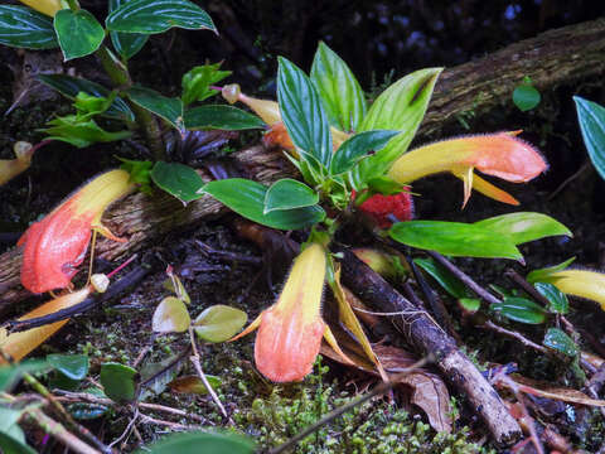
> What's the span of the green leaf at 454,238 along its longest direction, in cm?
about 6.0 cm
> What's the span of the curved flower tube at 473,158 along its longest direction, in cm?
about 7.2 cm
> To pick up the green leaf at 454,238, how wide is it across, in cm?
about 1.5 cm
